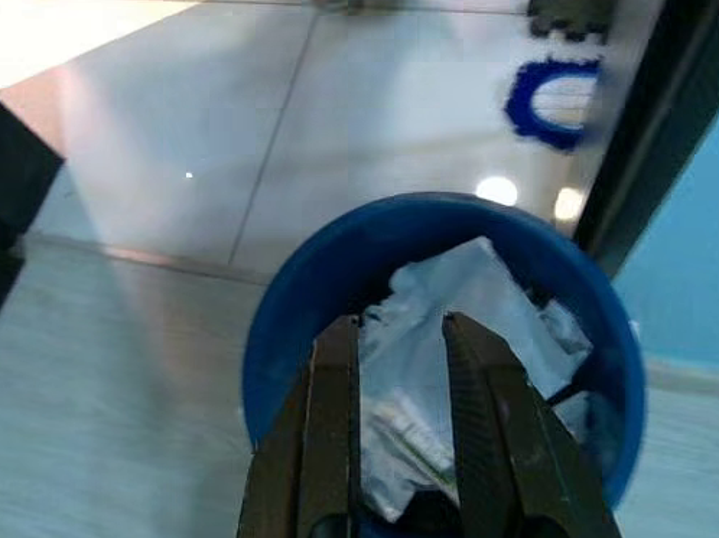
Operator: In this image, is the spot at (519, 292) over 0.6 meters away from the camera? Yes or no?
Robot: no
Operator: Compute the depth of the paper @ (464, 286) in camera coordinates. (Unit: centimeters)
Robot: roughly 47.6 centimeters
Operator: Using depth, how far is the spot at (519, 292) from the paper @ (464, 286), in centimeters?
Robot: roughly 4.4 centimeters
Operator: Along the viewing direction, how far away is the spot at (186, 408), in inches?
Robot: roughly 28.9 inches
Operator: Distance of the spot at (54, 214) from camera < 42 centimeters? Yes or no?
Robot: no
